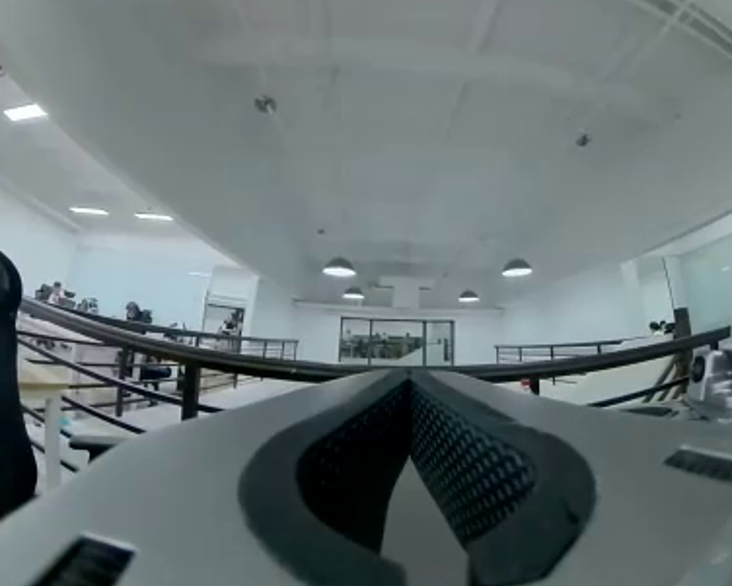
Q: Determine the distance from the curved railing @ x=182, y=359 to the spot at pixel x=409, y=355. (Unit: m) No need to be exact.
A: about 6.05 m
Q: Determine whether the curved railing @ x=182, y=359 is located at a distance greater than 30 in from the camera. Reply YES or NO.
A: YES
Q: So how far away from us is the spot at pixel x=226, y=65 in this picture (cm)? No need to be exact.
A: about 237 cm
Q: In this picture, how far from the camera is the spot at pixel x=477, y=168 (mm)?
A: about 3753 mm
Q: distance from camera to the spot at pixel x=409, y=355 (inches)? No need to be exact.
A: about 270 in
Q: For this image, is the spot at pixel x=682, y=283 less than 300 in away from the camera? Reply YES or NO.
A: YES
